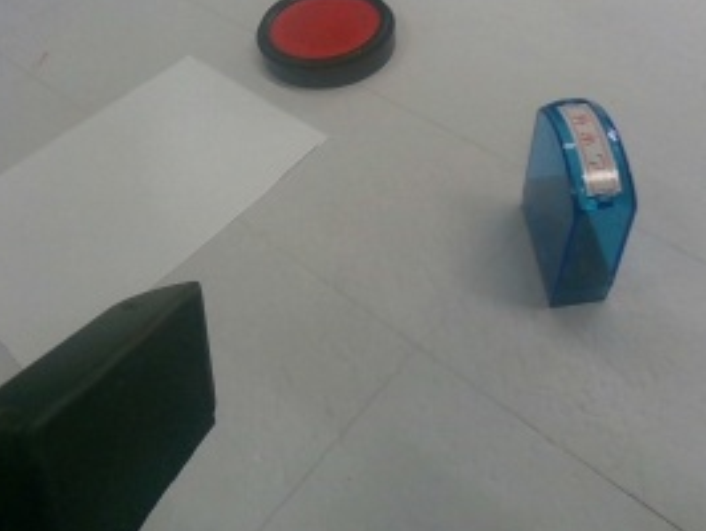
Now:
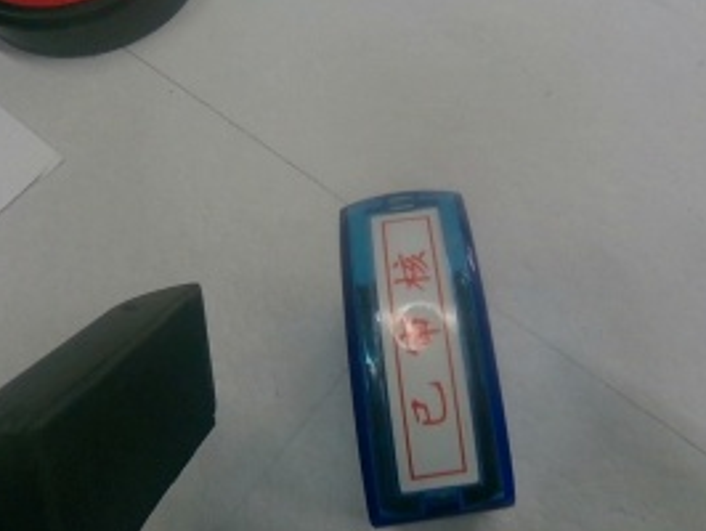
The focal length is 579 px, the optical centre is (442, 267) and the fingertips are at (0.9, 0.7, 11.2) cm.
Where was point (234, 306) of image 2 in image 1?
[440, 208]
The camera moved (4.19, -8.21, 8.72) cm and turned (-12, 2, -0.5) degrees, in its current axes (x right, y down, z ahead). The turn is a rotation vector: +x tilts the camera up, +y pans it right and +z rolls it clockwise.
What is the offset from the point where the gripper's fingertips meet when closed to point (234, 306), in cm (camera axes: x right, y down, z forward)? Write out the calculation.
Match in image 1: (440, 208)
Lens distortion: small
Without the rotation = (440, 208) rotated by (12, -2, 0.5) degrees = (420, 81)
Disparity in y = 81 - 306 = -225 px
Pixels from centre = 81 - 267 = -186 px
Depth = (focal length * move down - pixels from centre * move ahead) / disparity = (579 * (-8.21) - (-186) * 8.72) / (-225) = (-4753.59 - (-1621.92)) / (-225) = -3131.67 / (-225) = 13.9 cm
Right of the camera = (x - centre x) * depth / focal length = (234 - 442) * 13.9 / 579 = -5.0 cm
Down from the camera = (y - centre y) * depth / focal length = (306 - 267) * 13.9 / 579 = 0.9 cm
Offset = (right, down, depth) - fingertips = (-5.0, 0.9, 13.9) - (0.9, 0.7, 11.2) = (-5.9, 0.2, 2.7) cm
Is that point where the fingertips would close? no
